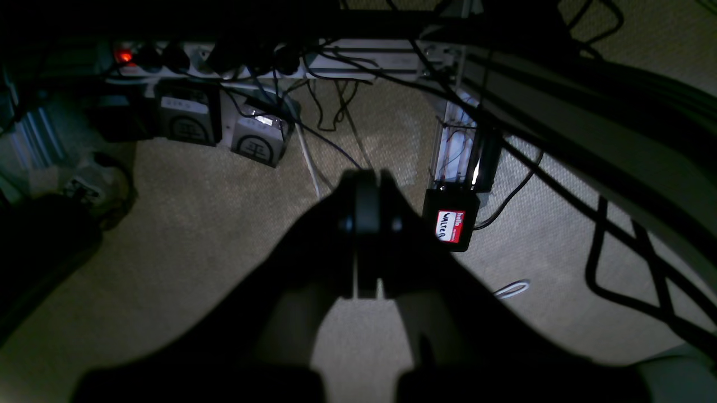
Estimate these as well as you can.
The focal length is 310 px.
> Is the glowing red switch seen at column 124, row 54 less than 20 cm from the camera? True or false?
False.
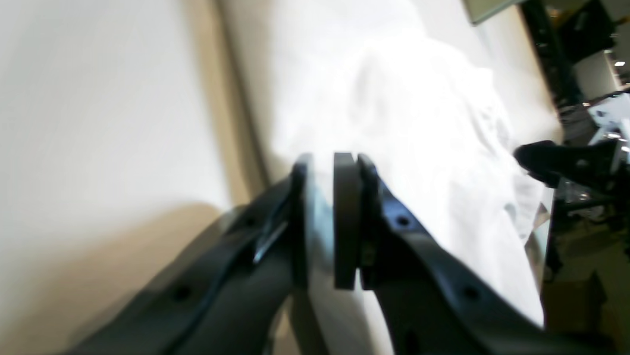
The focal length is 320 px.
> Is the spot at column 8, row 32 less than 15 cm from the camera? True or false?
True.
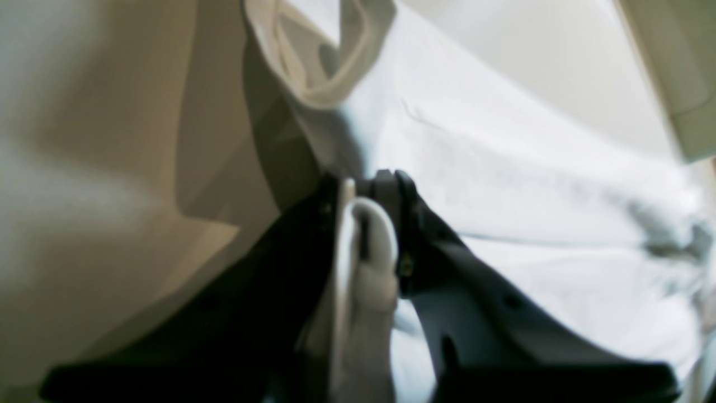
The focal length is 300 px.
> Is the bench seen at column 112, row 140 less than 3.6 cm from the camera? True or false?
False.
